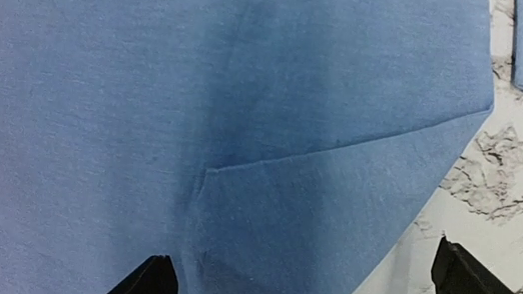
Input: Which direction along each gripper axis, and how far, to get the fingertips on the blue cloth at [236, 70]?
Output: left by 2.1 cm; up by 4.6 cm; forward by 4.9 cm
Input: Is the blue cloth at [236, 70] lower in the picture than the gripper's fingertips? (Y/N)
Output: N
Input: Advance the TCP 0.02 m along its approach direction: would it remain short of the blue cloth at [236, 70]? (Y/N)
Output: Y
